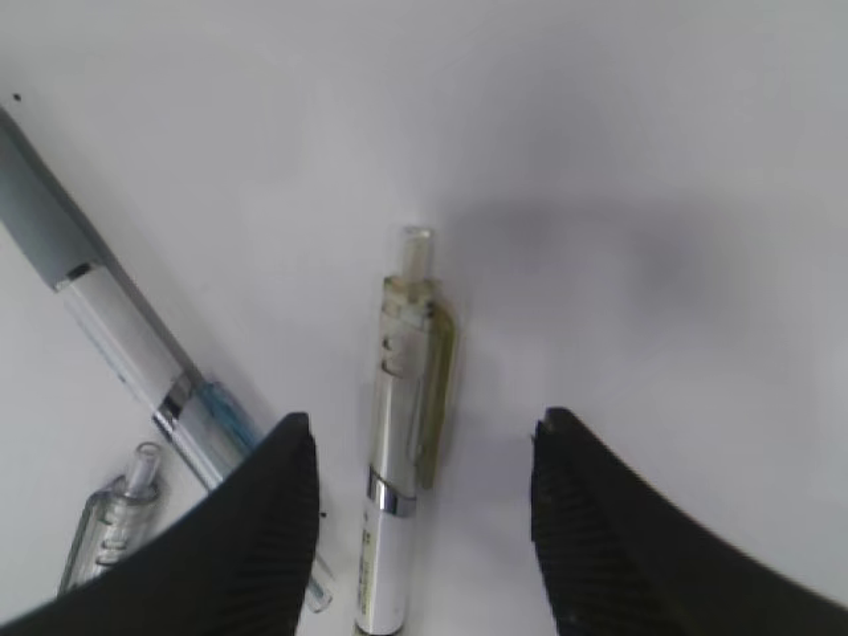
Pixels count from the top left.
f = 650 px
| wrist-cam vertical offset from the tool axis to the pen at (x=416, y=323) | 0.4 inches up |
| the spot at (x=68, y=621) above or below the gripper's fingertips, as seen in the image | below |
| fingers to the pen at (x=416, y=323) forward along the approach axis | 1.0 inches |
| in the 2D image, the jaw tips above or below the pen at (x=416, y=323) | below |
